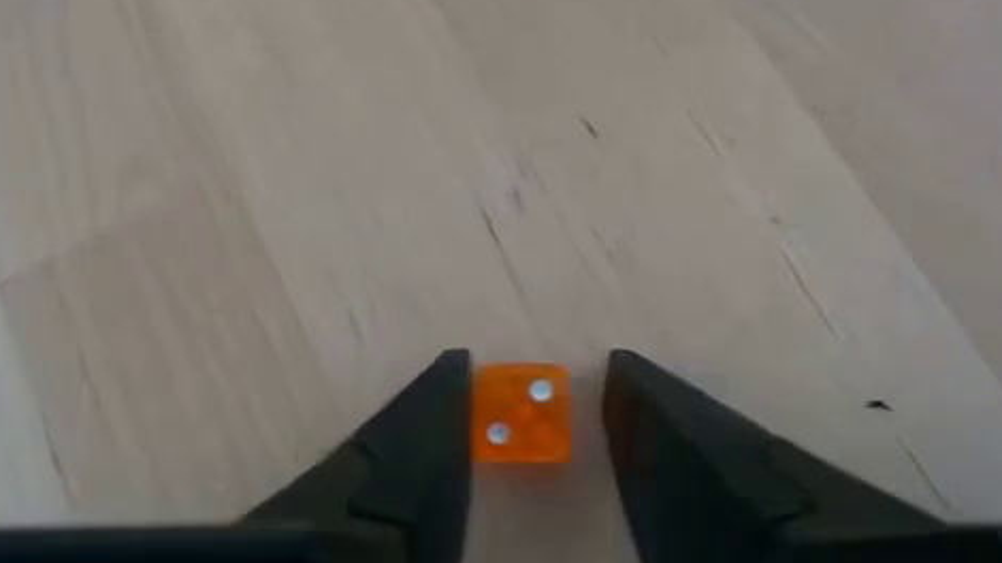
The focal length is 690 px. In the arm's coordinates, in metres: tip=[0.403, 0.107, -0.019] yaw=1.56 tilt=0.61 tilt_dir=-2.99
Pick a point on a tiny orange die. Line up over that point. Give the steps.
Tiny orange die: pixel (521, 414)
Where the gripper would land: (548, 381)
Gap right in the picture ≈ -0.003 m
Gap up in the picture ≈ -0.005 m
Picture right, in the arm's axes = (cos(yaw), sin(yaw)) = (cos(1.56), sin(1.56)) = (0.011, 1.000)
Picture up, in the arm's axes = (-sin(yaw), cos(yaw)) = (-1.000, 0.011)
Move = gap right * picture right + gap up * picture up = -0.003 * (0.011, 1.000) + (-0.005) * (-1.000, 0.011) = (0.005, -0.003) m
Goal = tip + move = (0.403, 0.107) + (0.005, -0.003) = (0.408, 0.104) m
Length of the move = sqrt(0.005^2 + (-0.003)^2) = 0.006 m
Lined up before moving (within 0.02 m)? 0.006 < 0.02, so yes
